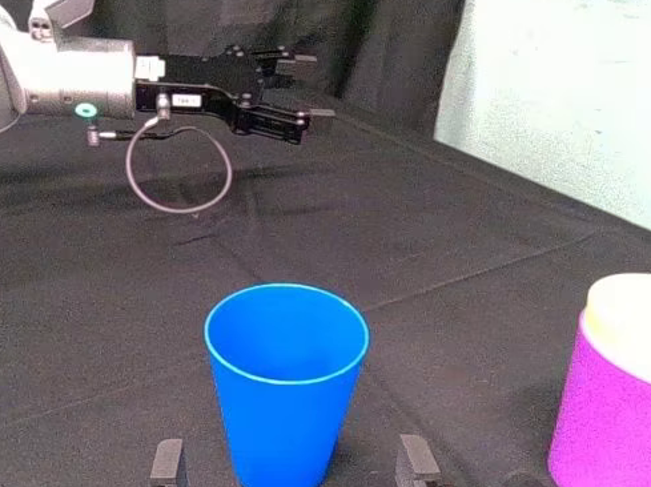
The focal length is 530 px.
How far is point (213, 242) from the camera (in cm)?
43.2
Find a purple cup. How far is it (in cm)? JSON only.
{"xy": [615, 442], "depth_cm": 20.0}
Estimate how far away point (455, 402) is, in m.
0.285
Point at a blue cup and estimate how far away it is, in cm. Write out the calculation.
Location: (286, 345)
Opposite edges: (239, 477), (302, 287)
Size in the image = √((302 - 239)² + (477 - 287)²) = 200 px
Physical size ≈ 8.9 cm
Distance = focal length · physical size / size in the image = 530 · 8.9 / 200 = 23.6 cm
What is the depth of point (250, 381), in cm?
18.1
